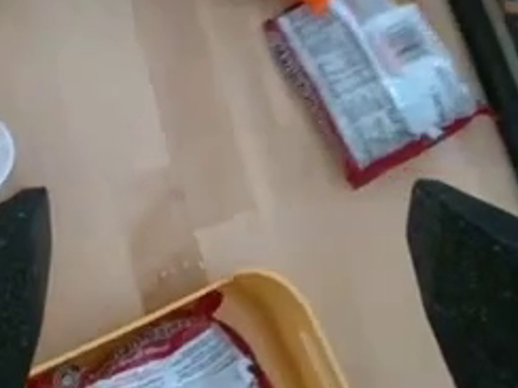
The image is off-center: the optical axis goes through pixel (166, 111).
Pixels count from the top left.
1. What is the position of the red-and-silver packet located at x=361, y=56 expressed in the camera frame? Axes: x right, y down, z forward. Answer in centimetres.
13.9, -3.5, 48.3
